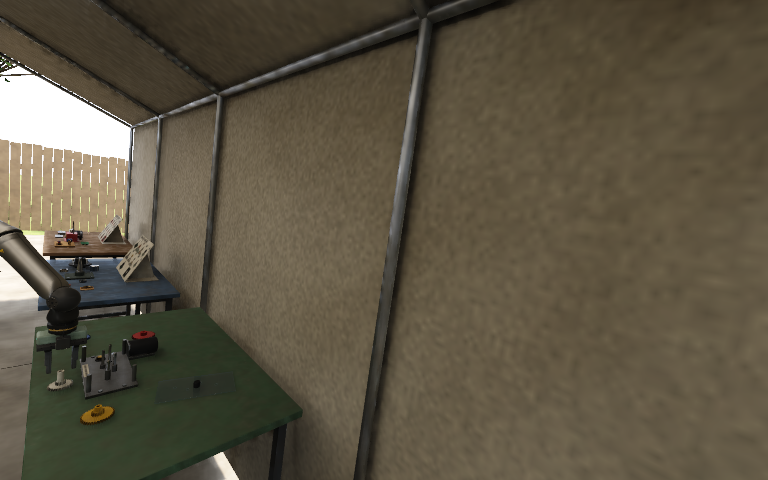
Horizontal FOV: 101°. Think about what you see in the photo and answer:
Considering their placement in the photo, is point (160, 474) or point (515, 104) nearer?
point (515, 104)

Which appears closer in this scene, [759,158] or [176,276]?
[759,158]

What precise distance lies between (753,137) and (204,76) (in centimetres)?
220.2

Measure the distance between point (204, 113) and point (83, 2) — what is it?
2.350ft

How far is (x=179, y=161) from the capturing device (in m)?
2.544

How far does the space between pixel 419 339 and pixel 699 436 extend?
1.806ft

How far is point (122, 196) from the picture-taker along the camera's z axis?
7699 mm

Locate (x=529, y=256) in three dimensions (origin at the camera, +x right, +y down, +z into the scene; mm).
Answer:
(313, 36, 680)

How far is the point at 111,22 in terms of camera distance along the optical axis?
1.643 meters

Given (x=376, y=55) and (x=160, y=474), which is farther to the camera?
(x=376, y=55)

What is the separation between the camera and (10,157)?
6349 mm

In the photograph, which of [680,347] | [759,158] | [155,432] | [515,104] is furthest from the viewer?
[155,432]

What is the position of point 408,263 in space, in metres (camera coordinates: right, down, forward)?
(0.070, 0.068, 0.908)

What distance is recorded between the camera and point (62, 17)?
5.983 ft

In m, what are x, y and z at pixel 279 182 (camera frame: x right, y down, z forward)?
(-0.472, -0.260, 1.428)

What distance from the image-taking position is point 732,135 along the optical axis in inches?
18.93

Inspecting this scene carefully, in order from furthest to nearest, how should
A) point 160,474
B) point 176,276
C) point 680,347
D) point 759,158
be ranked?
point 176,276 > point 160,474 > point 680,347 > point 759,158

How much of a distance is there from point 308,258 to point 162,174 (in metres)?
2.508

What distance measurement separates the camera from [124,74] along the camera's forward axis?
90.77 inches

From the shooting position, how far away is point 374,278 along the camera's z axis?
100.1 cm

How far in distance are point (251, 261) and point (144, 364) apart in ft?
1.951

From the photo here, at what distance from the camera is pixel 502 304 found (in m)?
0.718

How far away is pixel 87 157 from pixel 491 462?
9.754m
